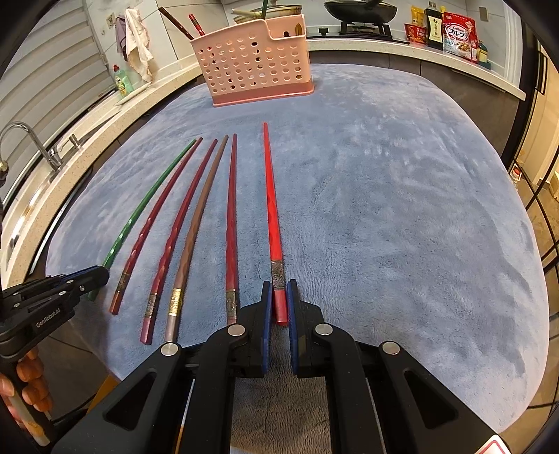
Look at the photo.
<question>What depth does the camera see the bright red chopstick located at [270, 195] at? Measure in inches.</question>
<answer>6.9 inches</answer>
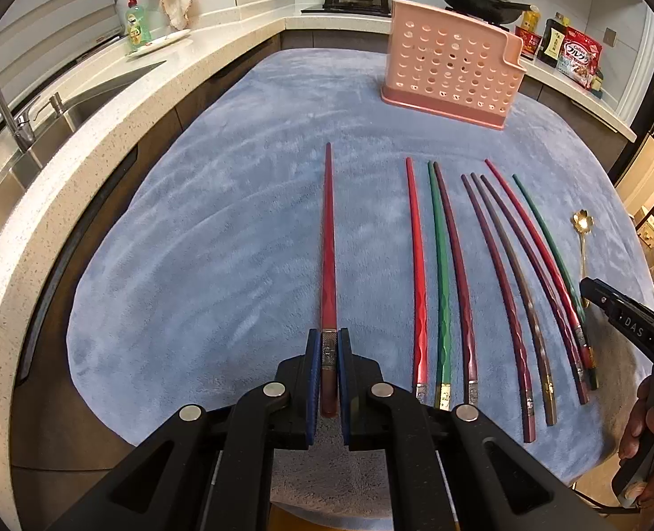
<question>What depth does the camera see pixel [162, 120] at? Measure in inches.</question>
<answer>11.3 inches</answer>
